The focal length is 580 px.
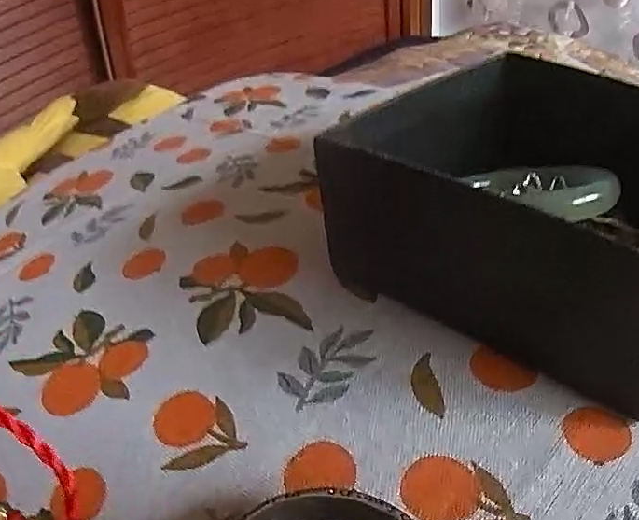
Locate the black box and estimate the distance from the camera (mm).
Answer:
(540, 257), 141 mm

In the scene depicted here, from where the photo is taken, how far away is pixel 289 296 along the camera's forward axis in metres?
0.21

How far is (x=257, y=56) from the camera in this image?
1.06m

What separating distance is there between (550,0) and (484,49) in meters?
0.97

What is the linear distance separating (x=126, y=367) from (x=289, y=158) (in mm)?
152

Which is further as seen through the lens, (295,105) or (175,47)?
(175,47)

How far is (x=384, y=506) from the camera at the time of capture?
0.13 meters

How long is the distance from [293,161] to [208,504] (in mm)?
195

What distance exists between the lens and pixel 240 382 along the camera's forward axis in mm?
179

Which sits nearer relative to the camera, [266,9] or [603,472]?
[603,472]

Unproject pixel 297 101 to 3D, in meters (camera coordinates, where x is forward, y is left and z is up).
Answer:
(0.377, 0.017, 0.107)

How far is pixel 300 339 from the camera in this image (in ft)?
0.63

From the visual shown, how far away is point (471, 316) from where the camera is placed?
173mm

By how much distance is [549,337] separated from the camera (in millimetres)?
152

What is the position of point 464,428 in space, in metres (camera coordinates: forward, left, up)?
(0.152, -0.040, -0.047)

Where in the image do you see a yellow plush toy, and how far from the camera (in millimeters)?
[69,145], 565 millimeters

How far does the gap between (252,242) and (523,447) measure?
14.3 cm

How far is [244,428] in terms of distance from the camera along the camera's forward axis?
0.16 m

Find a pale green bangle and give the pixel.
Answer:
[554, 187]

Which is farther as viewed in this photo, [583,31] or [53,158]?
[583,31]
